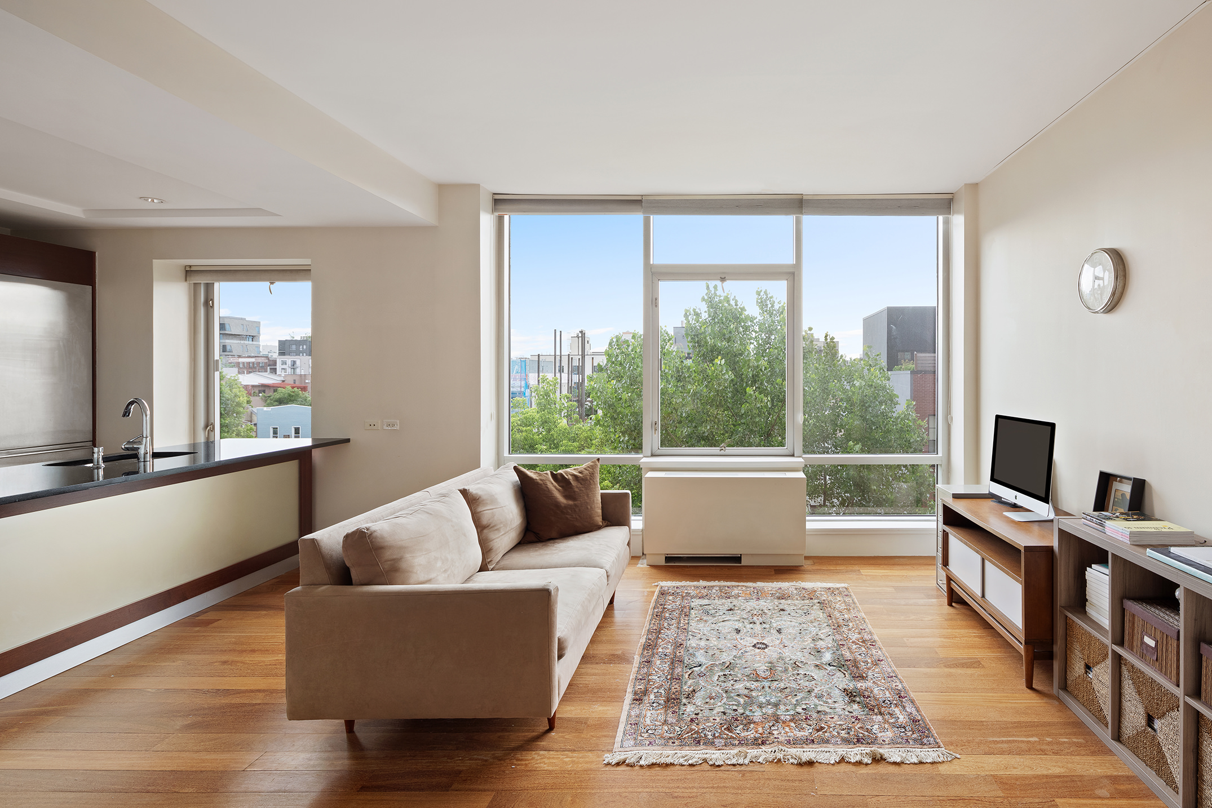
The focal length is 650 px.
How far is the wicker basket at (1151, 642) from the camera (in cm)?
204.7
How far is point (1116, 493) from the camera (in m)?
2.857
